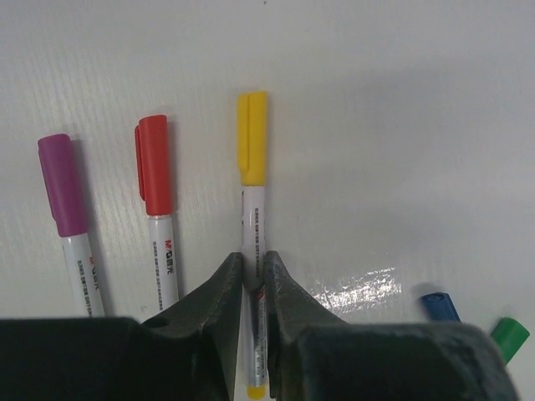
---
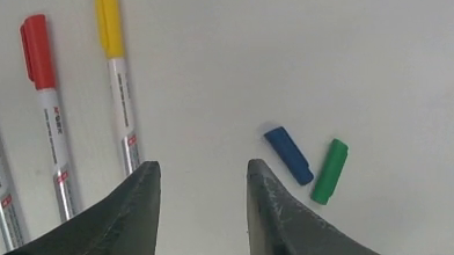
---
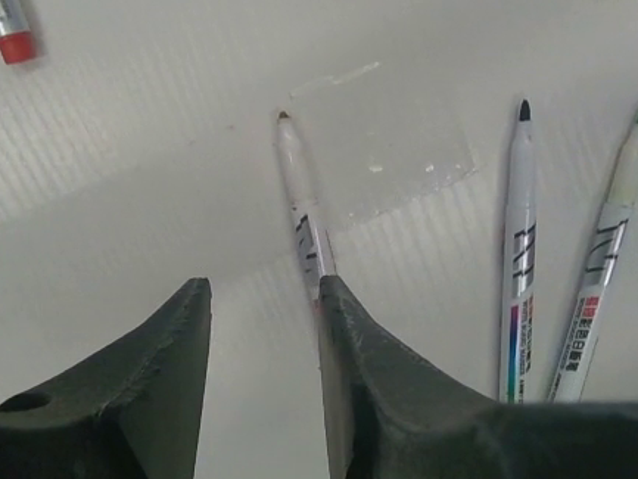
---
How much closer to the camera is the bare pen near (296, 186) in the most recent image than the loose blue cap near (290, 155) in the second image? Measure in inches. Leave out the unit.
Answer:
3.7
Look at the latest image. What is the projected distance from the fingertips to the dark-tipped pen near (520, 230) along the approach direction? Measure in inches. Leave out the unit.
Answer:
1.6
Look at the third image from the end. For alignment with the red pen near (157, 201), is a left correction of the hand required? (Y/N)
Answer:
Y
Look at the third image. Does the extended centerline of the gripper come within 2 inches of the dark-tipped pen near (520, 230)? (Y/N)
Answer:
N
